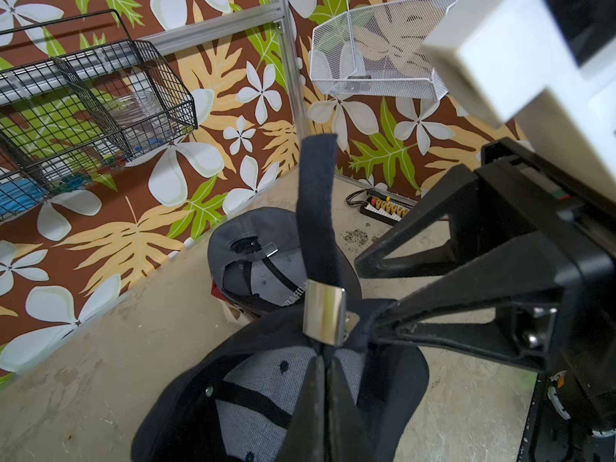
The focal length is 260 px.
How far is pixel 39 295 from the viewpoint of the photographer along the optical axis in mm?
535

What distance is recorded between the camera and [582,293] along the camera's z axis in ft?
0.260

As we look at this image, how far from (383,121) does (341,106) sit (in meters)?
0.135

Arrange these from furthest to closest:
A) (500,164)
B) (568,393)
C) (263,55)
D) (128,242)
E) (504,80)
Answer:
(263,55)
(128,242)
(568,393)
(500,164)
(504,80)

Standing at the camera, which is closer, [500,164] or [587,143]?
[587,143]

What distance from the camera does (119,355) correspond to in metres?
0.511

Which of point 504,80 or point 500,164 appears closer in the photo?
point 504,80

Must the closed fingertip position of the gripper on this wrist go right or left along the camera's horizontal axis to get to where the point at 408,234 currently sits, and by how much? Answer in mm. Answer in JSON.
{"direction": "right", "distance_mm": 48}

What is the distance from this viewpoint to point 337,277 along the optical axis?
8.6 cm

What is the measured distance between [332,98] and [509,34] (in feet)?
2.363

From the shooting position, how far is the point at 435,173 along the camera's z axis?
0.620 metres

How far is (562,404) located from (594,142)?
1.379ft

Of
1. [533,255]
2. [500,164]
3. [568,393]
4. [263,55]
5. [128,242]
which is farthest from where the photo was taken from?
[263,55]

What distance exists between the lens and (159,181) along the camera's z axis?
2.013 feet

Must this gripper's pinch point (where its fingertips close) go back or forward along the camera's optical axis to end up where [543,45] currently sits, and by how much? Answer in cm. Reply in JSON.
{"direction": "back", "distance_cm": 3.6}

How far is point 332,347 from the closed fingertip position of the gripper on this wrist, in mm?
14

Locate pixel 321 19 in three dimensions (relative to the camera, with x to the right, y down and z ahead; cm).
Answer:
(3.3, -46.7, 60.2)

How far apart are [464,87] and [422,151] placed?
1.967 feet

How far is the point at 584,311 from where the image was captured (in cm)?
8.5

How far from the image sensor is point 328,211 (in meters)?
0.081

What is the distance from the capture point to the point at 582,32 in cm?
5.8

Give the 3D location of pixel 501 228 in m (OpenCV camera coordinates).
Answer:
(0.093, -0.001, 0.117)

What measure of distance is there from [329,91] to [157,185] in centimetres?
43.1

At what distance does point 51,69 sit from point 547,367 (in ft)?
2.090

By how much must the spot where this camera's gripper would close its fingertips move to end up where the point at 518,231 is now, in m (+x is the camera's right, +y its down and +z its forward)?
(0.082, -0.049, 0.008)

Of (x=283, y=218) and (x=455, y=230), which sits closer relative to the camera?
(x=455, y=230)

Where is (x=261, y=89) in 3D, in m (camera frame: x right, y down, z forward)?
(-0.124, -0.364, 0.713)
